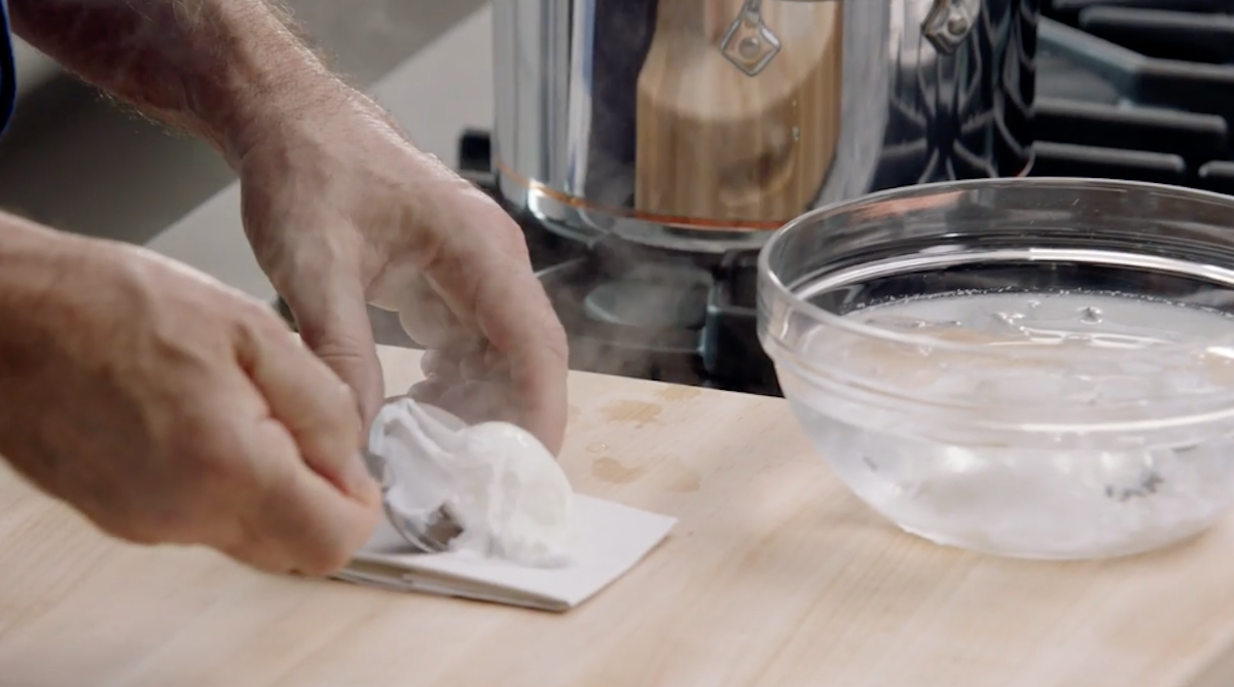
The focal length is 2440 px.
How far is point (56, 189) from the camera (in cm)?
135.1
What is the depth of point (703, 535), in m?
0.96
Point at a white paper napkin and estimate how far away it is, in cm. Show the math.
Location: (510, 581)
Endpoints: (339, 579), (670, 530)
Apparent span = sqrt((670 - 339)**2 + (579 - 530)**2) = 335 px
Actual span ~ 12.6 cm
Depth = focal length * actual span / apparent span = 2440 * 12.6 / 335 = 91.8 cm
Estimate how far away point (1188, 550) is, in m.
0.94
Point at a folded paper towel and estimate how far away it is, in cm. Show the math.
Location: (494, 517)
Endpoints: (370, 453), (634, 564)
Apparent span = sqrt((634 - 370)**2 + (564 - 453)**2) = 286 px
Actual span ~ 10.9 cm
Depth = focal length * actual span / apparent span = 2440 * 10.9 / 286 = 93.0 cm
